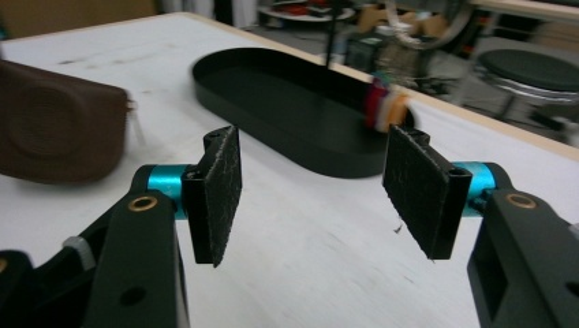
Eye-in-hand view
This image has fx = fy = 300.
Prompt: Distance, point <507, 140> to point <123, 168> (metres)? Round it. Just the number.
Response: 0.41

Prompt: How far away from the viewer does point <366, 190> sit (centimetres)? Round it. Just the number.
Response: 27

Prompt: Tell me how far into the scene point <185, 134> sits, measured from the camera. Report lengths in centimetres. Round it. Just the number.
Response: 31

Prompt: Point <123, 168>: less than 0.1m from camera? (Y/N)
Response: N.

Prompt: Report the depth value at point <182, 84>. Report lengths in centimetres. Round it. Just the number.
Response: 41

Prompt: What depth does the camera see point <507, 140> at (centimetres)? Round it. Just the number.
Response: 35

